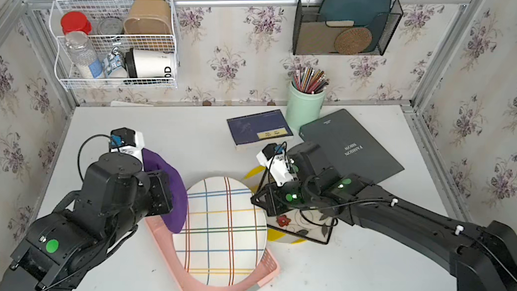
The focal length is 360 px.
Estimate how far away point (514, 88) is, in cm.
86.7
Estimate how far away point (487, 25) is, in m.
0.951
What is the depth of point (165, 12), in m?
0.914
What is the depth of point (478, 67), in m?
0.997
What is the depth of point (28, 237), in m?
0.425
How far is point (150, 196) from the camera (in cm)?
55.9
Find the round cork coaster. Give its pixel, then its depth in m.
(351, 40), 0.996 m
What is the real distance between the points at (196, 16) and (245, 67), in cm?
22.6
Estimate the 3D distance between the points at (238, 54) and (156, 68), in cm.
30.4
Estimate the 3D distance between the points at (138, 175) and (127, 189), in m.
0.023
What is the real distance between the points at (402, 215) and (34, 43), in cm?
103.5
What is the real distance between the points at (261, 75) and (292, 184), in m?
0.538
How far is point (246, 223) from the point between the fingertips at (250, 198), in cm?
5.9
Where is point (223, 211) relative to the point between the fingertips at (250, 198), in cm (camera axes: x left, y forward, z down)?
6.5, 2.9, 3.4
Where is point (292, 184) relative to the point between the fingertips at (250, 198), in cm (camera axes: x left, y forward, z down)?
-8.0, -9.9, -4.5
